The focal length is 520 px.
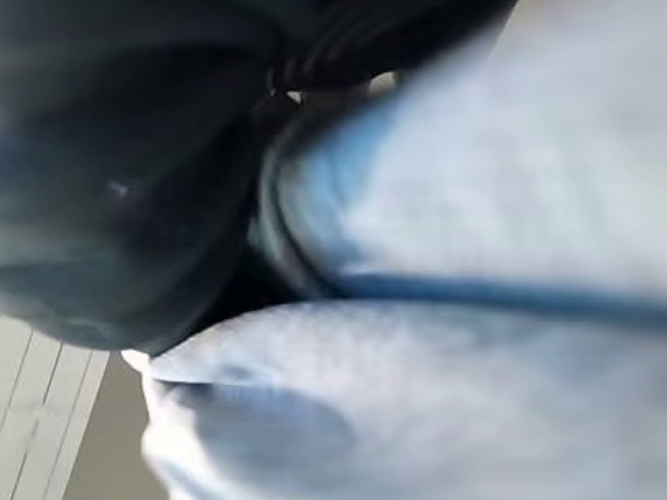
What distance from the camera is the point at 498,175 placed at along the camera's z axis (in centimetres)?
8.9

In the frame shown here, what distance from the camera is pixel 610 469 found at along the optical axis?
0.10 meters

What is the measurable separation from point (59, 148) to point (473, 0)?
0.07 meters

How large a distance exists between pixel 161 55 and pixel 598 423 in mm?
103

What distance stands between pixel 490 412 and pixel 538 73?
0.220 feet

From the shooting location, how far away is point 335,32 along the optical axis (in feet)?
0.28

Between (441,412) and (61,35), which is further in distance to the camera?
(441,412)

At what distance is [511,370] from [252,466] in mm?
62

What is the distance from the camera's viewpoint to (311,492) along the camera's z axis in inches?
3.02

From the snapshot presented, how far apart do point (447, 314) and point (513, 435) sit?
0.123 feet

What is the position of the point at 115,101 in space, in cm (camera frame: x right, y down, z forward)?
(-3.3, -2.3, 7.7)

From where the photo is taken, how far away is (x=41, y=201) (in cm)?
8.5

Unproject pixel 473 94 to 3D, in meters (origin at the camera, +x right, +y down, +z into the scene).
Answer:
(0.021, -0.024, 0.085)

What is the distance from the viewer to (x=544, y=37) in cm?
7.7

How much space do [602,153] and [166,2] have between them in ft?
0.28

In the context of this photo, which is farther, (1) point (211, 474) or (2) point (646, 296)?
(2) point (646, 296)

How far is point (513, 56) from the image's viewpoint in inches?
3.20

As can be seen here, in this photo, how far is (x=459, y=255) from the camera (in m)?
0.09

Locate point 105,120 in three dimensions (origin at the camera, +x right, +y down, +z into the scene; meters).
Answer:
(-0.035, -0.020, 0.078)

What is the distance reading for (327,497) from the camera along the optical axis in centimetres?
7.9
